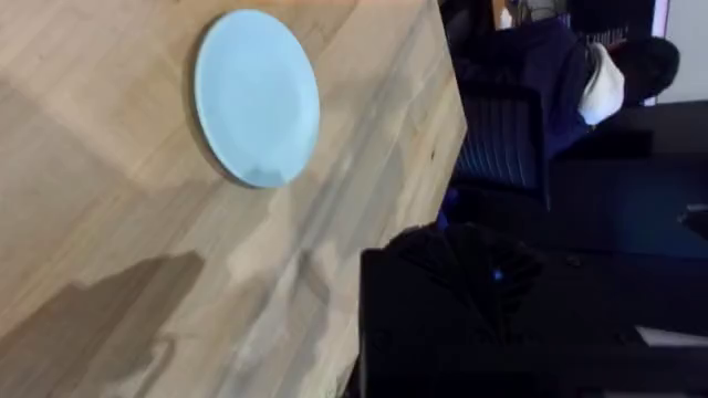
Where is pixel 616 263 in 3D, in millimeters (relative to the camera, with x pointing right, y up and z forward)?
(1258, -287, 1905)

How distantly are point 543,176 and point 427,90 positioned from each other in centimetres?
85.0

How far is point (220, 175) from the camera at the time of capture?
0.253 metres

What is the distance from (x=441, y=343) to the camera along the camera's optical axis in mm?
126

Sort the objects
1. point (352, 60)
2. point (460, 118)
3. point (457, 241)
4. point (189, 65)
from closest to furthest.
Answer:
point (457, 241), point (189, 65), point (352, 60), point (460, 118)

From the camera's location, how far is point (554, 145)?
1.429m

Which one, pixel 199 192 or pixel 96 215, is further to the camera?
pixel 199 192

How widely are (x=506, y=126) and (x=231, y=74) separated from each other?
3.641 ft

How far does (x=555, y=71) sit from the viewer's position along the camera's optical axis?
1.289 meters

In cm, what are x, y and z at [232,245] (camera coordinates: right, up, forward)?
(-7.7, -2.8, 26.4)

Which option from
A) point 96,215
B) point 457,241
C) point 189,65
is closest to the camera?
point 457,241

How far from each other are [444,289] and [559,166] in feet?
6.388

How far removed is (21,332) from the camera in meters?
0.169

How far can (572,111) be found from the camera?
1.319 m

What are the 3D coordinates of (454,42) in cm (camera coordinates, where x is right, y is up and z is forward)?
(36.7, 57.1, 143.3)

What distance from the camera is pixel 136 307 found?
0.691 ft

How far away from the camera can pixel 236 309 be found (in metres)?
0.269

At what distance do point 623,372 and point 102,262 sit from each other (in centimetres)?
21.2

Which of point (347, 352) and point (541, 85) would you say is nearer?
point (347, 352)

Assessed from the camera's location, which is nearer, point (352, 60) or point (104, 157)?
point (104, 157)

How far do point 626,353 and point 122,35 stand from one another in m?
0.241

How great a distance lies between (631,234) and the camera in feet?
6.018

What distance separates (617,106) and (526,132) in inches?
15.80
